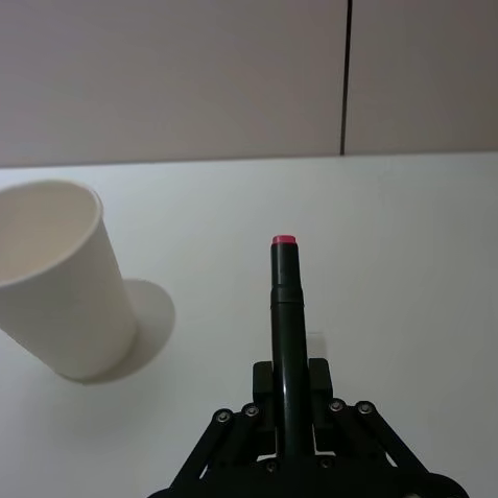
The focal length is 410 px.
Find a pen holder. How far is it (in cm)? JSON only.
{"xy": [48, 283], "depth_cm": 19.2}
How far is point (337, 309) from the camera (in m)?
0.306
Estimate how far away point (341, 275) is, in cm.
32.9
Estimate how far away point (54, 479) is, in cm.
23.1
